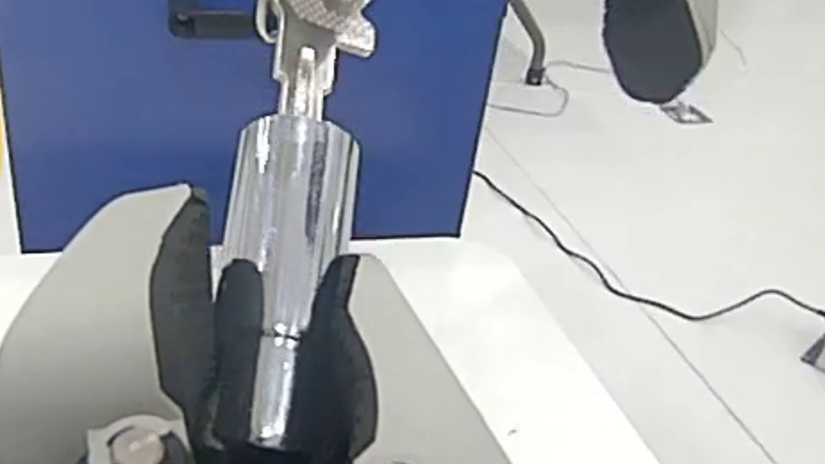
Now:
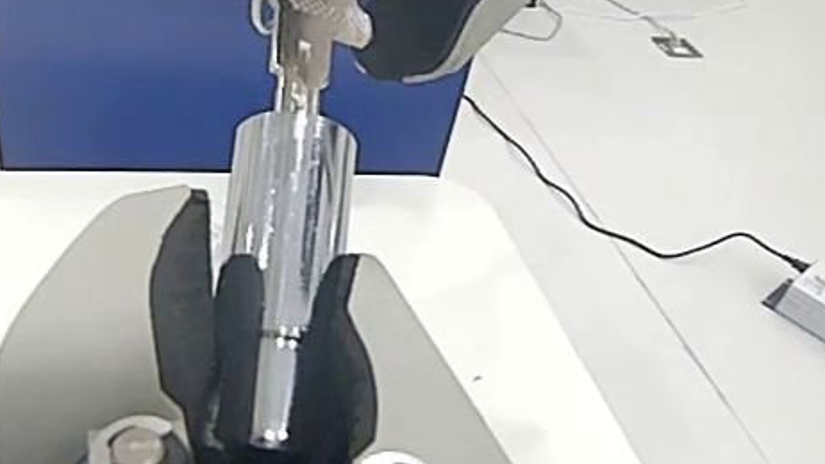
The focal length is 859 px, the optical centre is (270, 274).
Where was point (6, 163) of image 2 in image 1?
[28, 245]
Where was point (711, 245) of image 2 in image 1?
[741, 304]
